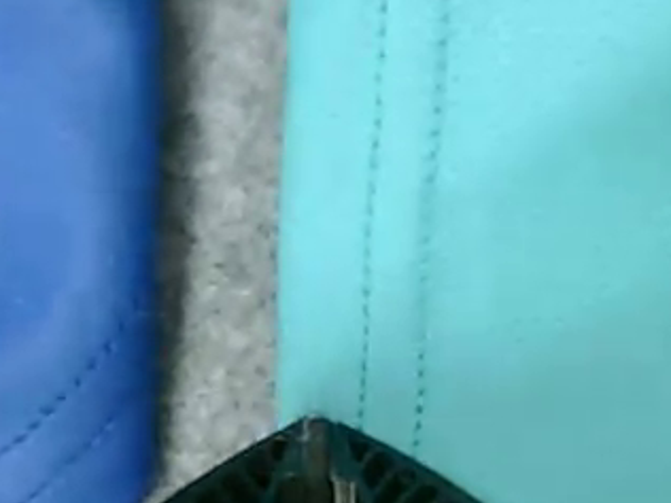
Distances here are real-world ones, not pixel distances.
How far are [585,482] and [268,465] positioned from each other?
0.039m

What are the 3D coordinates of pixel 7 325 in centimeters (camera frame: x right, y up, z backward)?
(-3.7, -0.8, -11.1)

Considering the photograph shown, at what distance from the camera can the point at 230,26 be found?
115 millimetres

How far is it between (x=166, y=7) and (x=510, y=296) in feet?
0.174

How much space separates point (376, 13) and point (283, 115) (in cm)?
1.6

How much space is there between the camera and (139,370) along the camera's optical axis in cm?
11.5

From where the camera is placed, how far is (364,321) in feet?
0.381

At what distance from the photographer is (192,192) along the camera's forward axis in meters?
0.118

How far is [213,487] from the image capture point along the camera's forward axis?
108 millimetres

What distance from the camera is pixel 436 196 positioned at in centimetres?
11.3

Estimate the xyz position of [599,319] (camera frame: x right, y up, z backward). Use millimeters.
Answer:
(32, -8, -115)

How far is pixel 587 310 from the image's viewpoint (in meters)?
0.114

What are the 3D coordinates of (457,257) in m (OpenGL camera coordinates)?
(0.014, -0.001, -0.114)

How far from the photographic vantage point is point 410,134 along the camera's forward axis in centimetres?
11.3

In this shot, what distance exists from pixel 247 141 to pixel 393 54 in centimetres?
2.0

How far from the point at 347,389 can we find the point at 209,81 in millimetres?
41

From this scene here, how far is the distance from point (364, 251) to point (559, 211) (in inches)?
0.93

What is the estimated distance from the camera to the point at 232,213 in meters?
0.118
